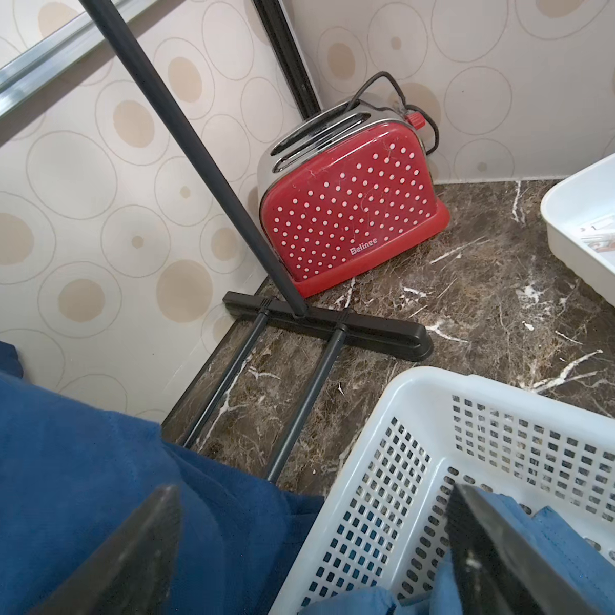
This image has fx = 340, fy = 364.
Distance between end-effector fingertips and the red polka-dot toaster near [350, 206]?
437 millimeters.
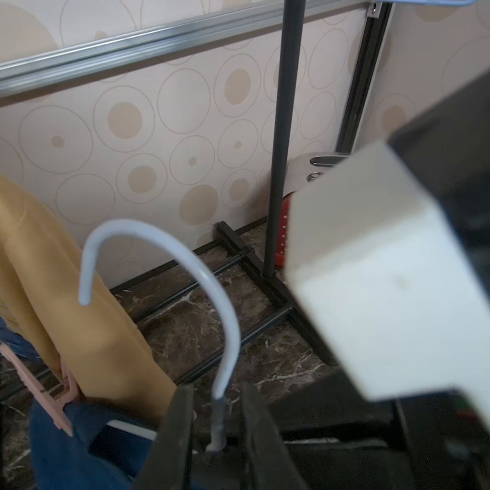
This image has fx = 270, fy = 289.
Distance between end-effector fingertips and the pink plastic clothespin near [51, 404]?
155 millimeters.
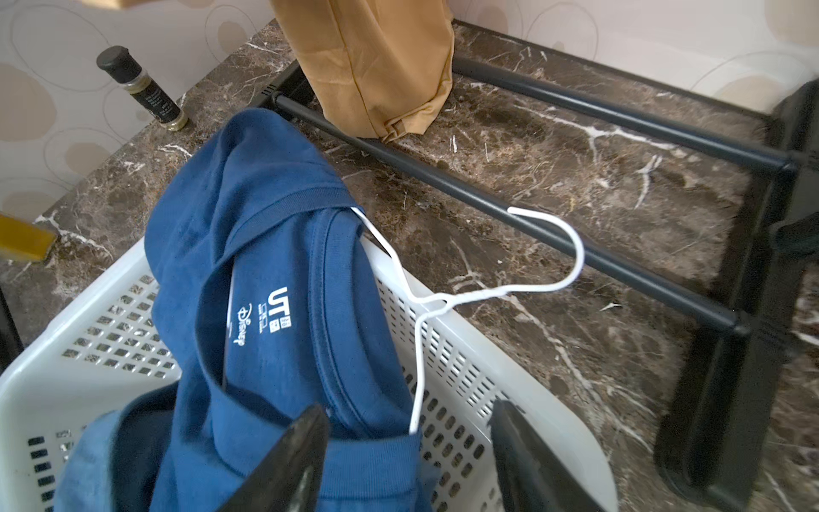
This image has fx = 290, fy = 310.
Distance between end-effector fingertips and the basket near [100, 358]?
303 millimeters.
